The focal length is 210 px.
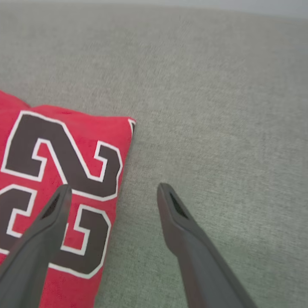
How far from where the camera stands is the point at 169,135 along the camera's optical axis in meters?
0.193

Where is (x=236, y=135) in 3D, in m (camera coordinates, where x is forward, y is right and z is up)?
(0.197, 0.068, 0.016)

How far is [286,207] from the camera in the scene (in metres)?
0.174

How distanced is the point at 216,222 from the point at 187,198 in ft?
0.083

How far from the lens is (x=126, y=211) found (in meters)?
0.164

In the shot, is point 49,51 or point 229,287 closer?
point 229,287

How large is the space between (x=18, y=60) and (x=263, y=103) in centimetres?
27.1

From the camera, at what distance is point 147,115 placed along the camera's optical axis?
0.201 meters

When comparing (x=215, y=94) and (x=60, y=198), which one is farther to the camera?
(x=215, y=94)

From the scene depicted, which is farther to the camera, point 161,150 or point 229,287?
point 161,150

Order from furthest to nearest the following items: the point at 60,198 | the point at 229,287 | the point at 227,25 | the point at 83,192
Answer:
1. the point at 227,25
2. the point at 83,192
3. the point at 60,198
4. the point at 229,287

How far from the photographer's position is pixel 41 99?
0.669 ft

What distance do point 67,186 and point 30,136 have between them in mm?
60

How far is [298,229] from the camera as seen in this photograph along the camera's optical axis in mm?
168

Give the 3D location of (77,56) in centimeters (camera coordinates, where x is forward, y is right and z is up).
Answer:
(23.5, -8.8, 11.5)

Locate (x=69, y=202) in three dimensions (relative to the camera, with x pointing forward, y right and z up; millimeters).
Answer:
(97, -40, -24)

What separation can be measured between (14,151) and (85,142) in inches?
1.92

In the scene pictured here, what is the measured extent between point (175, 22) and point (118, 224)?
252 millimetres

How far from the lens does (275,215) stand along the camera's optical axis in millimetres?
171

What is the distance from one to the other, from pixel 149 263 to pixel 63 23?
12.18 inches

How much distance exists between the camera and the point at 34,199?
0.124 meters

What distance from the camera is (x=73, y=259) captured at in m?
0.125

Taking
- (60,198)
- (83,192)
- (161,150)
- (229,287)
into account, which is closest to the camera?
(229,287)
